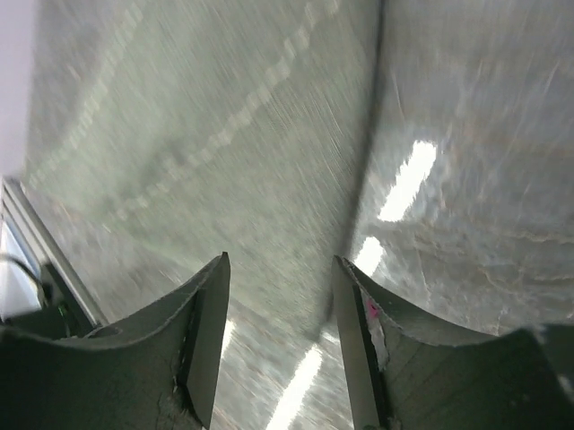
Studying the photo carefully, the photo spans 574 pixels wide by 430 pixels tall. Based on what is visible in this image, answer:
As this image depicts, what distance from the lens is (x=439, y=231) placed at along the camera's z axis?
16.6 centimetres

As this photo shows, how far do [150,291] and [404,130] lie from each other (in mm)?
272

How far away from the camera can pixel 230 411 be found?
27.4cm

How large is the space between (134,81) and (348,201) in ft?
0.79

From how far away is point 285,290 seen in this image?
0.741 feet

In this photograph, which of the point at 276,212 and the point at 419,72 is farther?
the point at 276,212

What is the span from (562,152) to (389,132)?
0.234ft

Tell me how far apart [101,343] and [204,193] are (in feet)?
0.70

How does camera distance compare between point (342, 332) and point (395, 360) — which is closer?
point (395, 360)

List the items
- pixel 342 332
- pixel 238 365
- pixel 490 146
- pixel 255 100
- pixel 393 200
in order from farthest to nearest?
pixel 238 365, pixel 255 100, pixel 393 200, pixel 490 146, pixel 342 332

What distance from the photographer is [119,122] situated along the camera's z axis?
13.45 inches

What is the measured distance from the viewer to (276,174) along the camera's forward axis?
0.733ft

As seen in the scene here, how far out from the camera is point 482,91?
0.15 m

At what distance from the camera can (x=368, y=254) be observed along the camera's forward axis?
0.19 meters

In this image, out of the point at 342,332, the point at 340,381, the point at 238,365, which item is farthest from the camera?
the point at 238,365

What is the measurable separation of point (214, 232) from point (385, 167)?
14.0 centimetres

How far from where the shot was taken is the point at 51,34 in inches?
16.89

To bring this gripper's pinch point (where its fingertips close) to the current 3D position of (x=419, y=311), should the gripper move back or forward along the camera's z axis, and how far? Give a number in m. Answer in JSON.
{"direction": "back", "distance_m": 0.061}

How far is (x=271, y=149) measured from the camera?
224 mm

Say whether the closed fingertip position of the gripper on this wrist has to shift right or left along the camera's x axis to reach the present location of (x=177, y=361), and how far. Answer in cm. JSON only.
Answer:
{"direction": "left", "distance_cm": 2.1}

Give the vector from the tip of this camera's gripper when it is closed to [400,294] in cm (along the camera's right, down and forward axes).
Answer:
(6.1, 2.0, 3.1)

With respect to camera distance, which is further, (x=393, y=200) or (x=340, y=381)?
(x=340, y=381)

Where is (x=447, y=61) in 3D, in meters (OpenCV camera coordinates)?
(0.074, -0.070, 0.157)

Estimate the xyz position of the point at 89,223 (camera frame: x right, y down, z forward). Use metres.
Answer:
(-0.226, 0.009, 0.402)

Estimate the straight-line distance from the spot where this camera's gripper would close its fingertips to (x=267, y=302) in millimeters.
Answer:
96

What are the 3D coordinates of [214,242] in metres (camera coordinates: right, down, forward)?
(-0.053, 0.020, 0.266)
